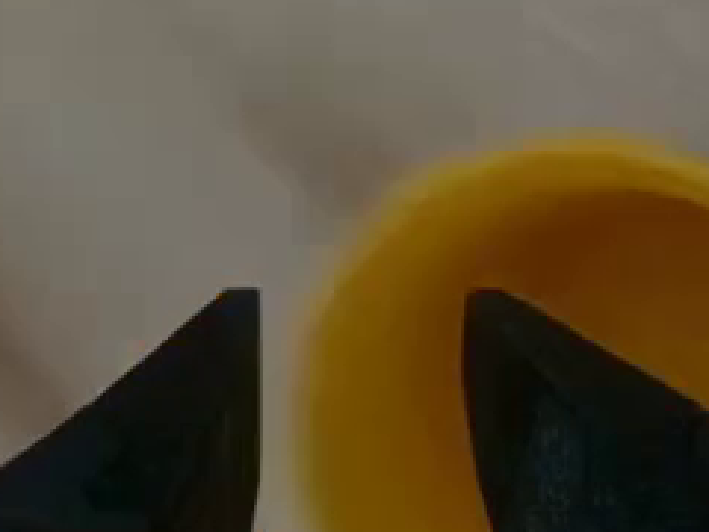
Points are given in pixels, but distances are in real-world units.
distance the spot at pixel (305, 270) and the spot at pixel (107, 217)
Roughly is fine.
approximately 72 millimetres

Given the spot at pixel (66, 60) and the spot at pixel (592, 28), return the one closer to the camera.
the spot at pixel (592, 28)

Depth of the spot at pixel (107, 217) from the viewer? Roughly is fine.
approximately 290 millimetres

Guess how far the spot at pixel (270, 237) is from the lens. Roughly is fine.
approximately 263 millimetres

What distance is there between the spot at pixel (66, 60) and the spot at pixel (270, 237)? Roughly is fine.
approximately 95 millimetres

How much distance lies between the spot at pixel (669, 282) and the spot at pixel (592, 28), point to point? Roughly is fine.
approximately 60 millimetres

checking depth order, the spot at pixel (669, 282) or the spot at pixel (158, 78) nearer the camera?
the spot at pixel (669, 282)

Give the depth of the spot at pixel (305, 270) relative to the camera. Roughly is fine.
approximately 259 millimetres

